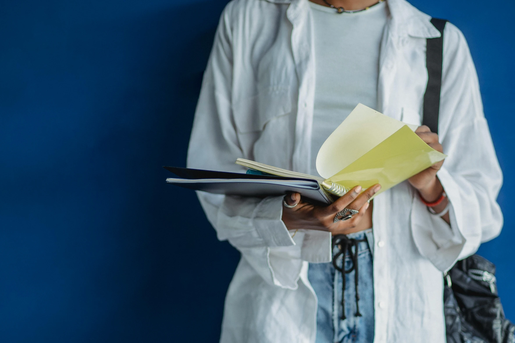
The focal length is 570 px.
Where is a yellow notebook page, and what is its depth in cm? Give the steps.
Pixel: (389, 162)
Opposite edges: (333, 181), (431, 147)
Span in the image = sqrt((431 - 333)^2 + (181 - 147)^2) = 104 px
Actual span ≈ 17.1 cm
Depth = focal length * actual span / span in the image = 570 * 17.1 / 104 = 93.7 cm
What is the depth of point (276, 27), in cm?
131.8
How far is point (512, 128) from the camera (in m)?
1.456
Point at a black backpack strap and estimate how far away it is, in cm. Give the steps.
Pixel: (434, 76)
Opposite edges: (431, 130), (437, 19)
Span in the image = sqrt((437 - 431)^2 + (130 - 19)^2) = 111 px
Actual span ≈ 24.1 cm
Depth = focal length * actual span / span in the image = 570 * 24.1 / 111 = 123.8 cm
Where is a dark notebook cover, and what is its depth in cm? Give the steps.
Pixel: (245, 183)
Opposite edges: (167, 179), (330, 200)
Span in the image = sqrt((330 - 167)^2 + (200 - 179)^2) = 164 px
Actual span ≈ 26.7 cm
Depth = focal length * actual span / span in the image = 570 * 26.7 / 164 = 92.8 cm
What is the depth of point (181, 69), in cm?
146.1
